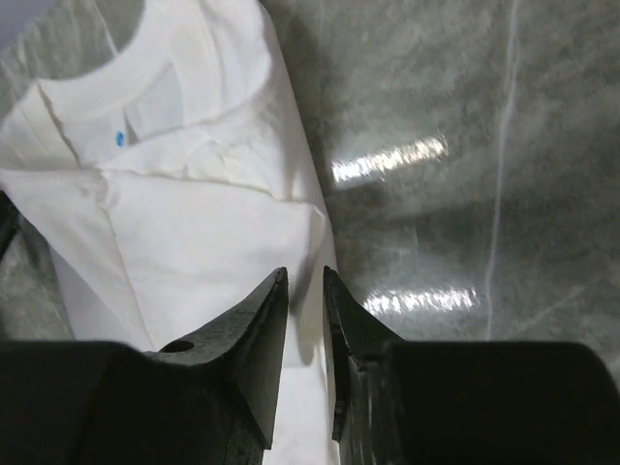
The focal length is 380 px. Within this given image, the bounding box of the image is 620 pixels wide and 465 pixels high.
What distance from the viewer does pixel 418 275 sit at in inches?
6.69

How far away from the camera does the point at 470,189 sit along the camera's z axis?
150 millimetres

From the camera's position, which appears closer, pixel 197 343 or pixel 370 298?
pixel 197 343

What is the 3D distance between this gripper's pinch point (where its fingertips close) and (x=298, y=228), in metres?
0.034

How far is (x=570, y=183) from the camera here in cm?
13.3

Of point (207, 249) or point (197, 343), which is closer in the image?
point (197, 343)

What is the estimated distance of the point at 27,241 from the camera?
34.7cm

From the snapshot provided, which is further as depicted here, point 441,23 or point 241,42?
point 241,42

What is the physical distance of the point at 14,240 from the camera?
14.16 inches

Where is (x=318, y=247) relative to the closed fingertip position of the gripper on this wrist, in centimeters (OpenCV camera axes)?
(0.6, -1.1, 2.4)

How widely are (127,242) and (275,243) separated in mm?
121

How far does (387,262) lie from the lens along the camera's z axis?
0.577ft

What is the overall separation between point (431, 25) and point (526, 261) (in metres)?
0.096

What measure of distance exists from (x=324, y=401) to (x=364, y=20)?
192 millimetres

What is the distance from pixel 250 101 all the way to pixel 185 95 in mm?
60

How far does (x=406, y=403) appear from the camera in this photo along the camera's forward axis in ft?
0.119

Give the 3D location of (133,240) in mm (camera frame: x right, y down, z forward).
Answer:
(-120, 7, 247)

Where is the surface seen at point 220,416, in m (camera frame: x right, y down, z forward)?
(-0.017, 0.032, 0.065)

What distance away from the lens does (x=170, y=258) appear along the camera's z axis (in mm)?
236

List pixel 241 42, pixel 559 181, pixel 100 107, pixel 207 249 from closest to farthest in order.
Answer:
pixel 559 181 → pixel 241 42 → pixel 207 249 → pixel 100 107

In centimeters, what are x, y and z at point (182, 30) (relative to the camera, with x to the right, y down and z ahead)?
(-6.8, -10.0, 18.9)

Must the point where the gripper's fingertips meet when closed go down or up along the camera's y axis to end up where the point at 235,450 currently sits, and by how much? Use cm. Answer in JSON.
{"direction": "down", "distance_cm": 2.7}

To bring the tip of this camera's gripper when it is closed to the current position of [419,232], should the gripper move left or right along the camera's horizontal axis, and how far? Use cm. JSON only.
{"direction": "right", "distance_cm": 4.9}

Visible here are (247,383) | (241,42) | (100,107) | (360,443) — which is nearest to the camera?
(360,443)

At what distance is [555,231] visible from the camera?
0.139 metres

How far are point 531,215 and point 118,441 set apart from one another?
146 millimetres

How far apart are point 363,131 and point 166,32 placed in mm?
122
